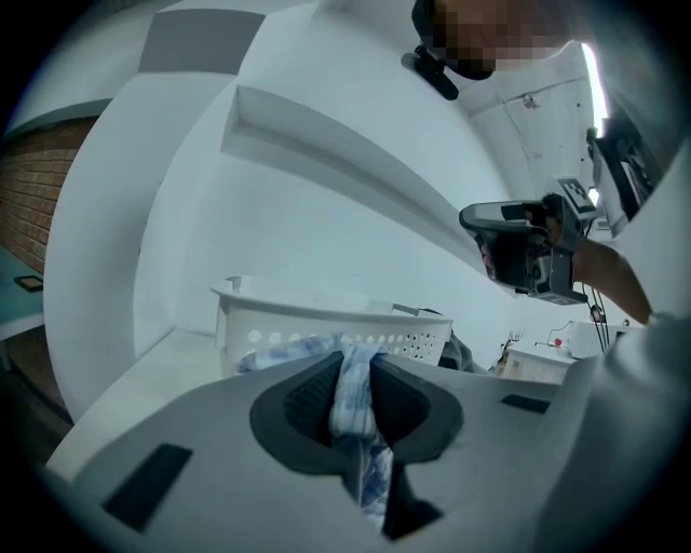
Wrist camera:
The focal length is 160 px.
[request] Which is farther from the spot the photo was taken from, pixel 297,264 or pixel 356,287?
[a] pixel 297,264
[b] pixel 356,287
[reply] [b]
[request] Find which of pixel 434,225 and pixel 423,144 lies farther from the camera.
[a] pixel 423,144
[b] pixel 434,225
[reply] [b]
[request] What depth would a depth sensor at the camera report for pixel 380,251?
[a] 24.3 inches
[b] 12.8 inches
[reply] [a]
[request] Tell me the distance between pixel 434,225 and pixel 380,167.
[a] 12.2 inches
[b] 17.1 inches
[reply] [b]
[request] what is distance between pixel 297,264 and pixel 423,144
[a] 39.0 inches
[b] 26.3 inches
[reply] [b]
[request] Pixel 317,244 or pixel 380,167, farther from camera?
[a] pixel 317,244
[b] pixel 380,167
[reply] [b]
